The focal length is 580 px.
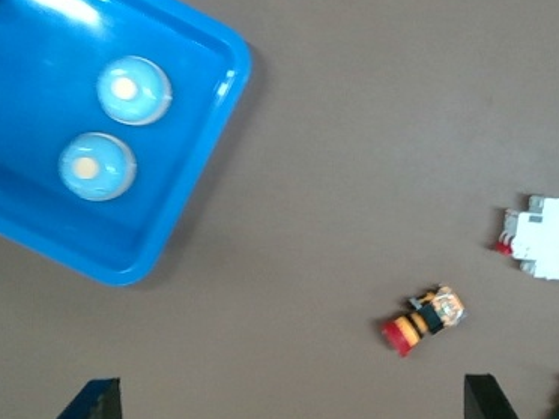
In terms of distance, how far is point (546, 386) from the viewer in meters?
0.588

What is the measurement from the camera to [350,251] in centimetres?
57.9

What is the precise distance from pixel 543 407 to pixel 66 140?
1.803 ft

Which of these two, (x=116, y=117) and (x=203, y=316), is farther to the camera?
(x=203, y=316)

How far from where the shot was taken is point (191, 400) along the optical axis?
0.601 m

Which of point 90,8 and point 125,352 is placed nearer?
point 90,8

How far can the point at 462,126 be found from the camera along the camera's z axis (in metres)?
0.562

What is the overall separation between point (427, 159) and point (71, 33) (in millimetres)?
365

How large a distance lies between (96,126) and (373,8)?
291 millimetres

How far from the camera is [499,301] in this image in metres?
0.580

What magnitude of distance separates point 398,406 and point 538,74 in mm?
364

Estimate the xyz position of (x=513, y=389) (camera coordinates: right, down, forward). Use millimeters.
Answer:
(241, 186, 589)

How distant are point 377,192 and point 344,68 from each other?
0.416 feet

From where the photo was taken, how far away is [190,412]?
23.70 inches

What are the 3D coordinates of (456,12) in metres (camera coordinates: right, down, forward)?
(0.174, -0.194, 0.549)

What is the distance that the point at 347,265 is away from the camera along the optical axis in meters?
0.580

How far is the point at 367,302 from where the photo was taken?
58.4cm

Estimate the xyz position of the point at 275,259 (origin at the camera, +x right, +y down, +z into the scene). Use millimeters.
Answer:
(-2, 48, 582)

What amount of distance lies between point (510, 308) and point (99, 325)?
0.411 meters

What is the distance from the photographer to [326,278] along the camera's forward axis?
1.911 ft

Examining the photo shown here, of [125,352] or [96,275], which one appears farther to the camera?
[125,352]
